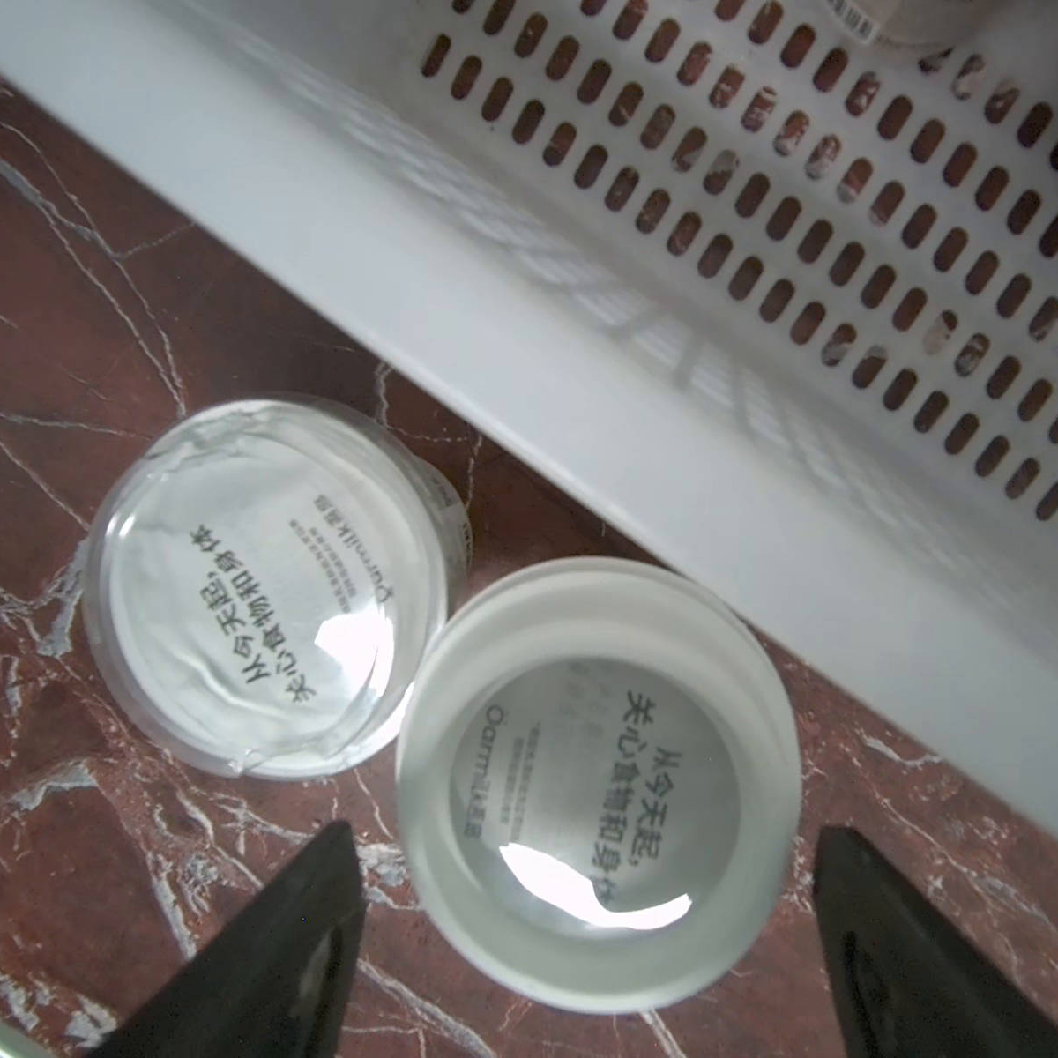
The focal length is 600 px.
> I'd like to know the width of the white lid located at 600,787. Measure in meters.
0.066
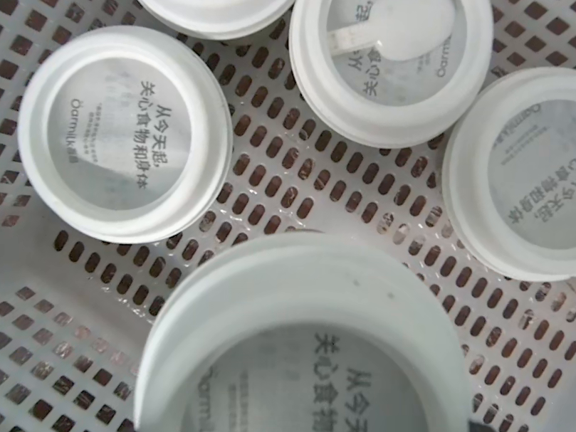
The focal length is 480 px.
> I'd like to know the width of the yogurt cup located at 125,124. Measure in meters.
0.070
